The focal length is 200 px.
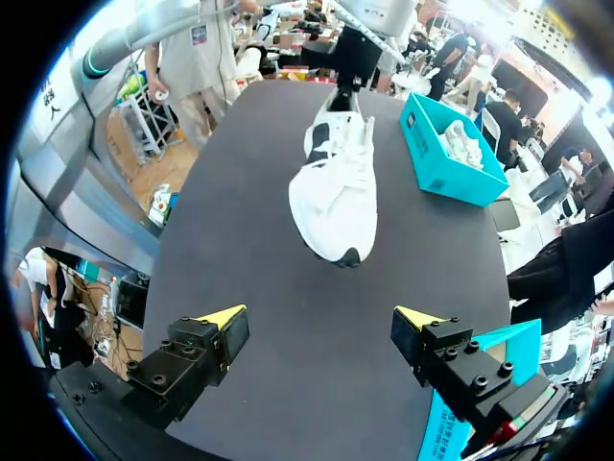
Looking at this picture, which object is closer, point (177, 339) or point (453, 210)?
point (177, 339)

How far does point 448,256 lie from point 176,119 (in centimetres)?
261.2

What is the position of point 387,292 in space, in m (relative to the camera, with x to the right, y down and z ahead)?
(0.134, 0.114, 0.384)

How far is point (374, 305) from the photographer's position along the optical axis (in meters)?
0.37

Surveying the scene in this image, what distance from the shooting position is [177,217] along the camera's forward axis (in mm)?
396

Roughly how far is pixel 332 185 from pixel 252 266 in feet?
0.80

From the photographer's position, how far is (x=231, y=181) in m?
0.45

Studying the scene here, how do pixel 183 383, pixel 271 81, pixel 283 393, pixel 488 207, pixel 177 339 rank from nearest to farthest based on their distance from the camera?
pixel 183 383 < pixel 177 339 < pixel 283 393 < pixel 488 207 < pixel 271 81

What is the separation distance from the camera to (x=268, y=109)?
597mm

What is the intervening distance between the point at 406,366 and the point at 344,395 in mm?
136

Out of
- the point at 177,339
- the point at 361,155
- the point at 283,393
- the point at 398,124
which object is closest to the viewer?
the point at 177,339

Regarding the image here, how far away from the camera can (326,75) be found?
79.61 inches

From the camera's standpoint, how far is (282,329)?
0.33 m

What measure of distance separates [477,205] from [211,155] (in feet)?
2.78

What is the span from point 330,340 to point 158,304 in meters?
0.37

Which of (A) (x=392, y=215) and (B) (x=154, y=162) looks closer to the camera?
(A) (x=392, y=215)

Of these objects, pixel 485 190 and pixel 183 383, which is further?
pixel 485 190

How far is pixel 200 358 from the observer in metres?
0.05

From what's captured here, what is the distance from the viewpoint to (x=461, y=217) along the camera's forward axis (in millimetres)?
495

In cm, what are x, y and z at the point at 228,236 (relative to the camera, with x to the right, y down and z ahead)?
(-19.4, 0.1, 39.4)

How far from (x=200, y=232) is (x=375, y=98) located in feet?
2.80

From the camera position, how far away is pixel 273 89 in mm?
667

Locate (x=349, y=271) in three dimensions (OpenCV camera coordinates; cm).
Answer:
(5.7, 6.9, 39.4)
